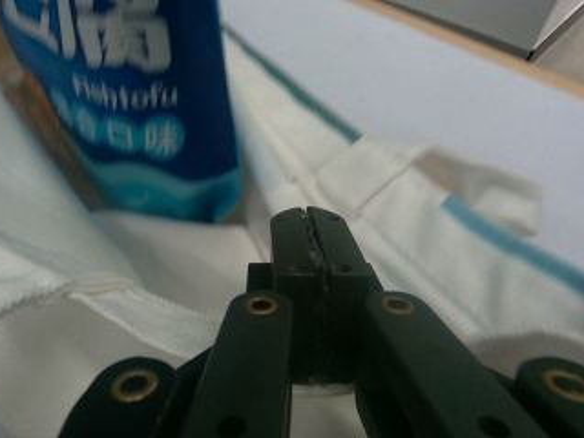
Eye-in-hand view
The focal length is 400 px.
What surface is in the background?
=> a white tabletop
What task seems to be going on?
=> The robot seems to be handling a snack packet in or near a white cloth bag.
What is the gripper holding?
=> nothing clearly; its jaws are closed
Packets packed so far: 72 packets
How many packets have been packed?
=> 72 packets
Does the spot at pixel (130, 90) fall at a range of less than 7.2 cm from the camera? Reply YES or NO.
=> NO
